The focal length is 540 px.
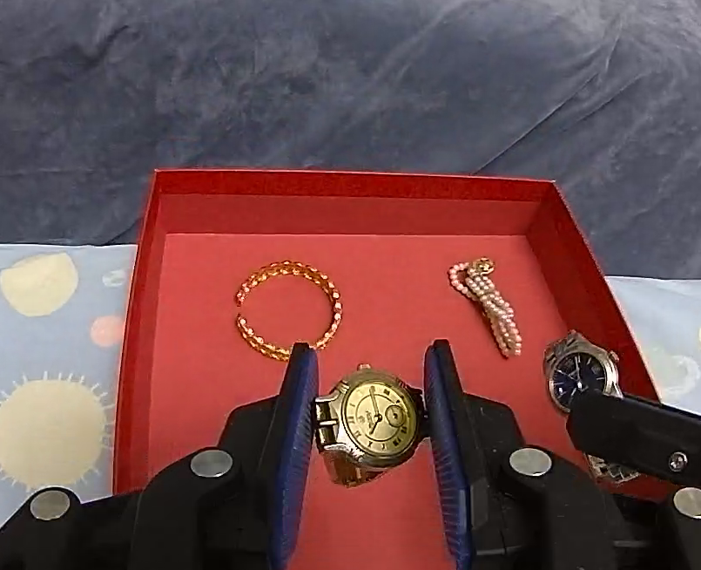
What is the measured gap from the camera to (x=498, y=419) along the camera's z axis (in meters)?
0.094

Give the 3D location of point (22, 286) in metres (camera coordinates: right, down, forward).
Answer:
(-0.185, 0.005, 0.265)

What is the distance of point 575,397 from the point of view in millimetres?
147

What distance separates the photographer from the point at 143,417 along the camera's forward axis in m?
0.227

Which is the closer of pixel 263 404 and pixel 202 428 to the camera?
pixel 263 404

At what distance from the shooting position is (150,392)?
0.245m

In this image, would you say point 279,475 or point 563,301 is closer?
point 279,475

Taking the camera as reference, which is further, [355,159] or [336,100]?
[355,159]

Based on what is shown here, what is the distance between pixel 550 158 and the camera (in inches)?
28.61

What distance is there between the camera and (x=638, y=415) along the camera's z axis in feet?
0.427

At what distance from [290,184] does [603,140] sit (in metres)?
0.610

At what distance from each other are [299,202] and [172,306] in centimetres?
9.2

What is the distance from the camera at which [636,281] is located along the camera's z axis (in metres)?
0.342

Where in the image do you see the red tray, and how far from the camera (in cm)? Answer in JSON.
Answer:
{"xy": [347, 193], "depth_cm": 30.1}

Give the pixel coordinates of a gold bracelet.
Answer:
(288, 309)

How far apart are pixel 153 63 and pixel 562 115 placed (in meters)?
0.555

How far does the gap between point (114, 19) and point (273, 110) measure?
0.784 ft

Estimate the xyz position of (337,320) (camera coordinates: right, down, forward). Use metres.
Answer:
(-0.007, 0.018, 0.282)

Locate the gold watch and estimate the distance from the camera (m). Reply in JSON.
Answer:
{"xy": [371, 420], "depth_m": 0.114}

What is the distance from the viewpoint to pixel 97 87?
61.0 cm
